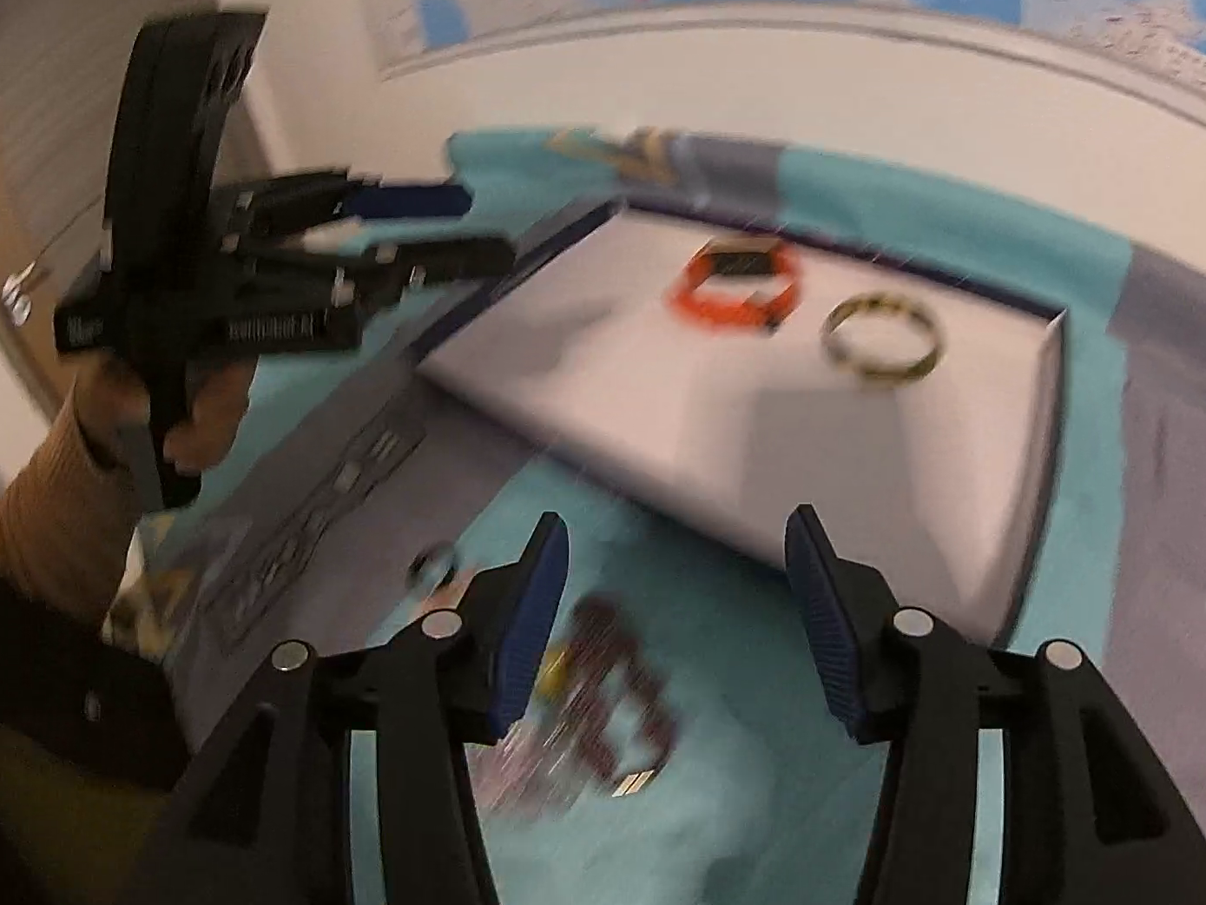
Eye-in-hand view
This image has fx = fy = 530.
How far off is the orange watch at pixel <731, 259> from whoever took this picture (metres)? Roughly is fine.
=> 0.30 metres
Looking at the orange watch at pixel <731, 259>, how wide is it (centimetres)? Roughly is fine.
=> 7 centimetres
